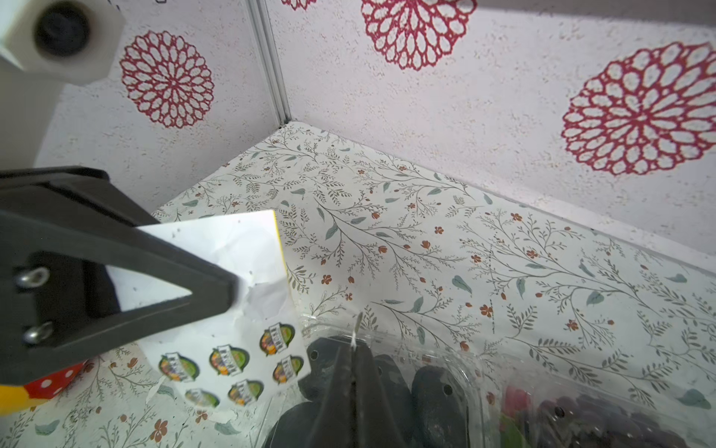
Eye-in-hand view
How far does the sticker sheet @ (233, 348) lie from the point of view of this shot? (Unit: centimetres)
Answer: Looks like 11.6 centimetres.
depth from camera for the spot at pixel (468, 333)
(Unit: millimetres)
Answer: Maybe 337 millimetres.
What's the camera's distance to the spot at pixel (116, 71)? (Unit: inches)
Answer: Looks like 17.8 inches.
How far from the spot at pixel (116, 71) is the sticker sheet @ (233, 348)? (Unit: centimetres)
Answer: roughly 59.0 centimetres
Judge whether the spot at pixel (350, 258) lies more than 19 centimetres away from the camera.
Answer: Yes
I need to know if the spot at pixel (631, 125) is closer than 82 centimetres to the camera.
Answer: Yes
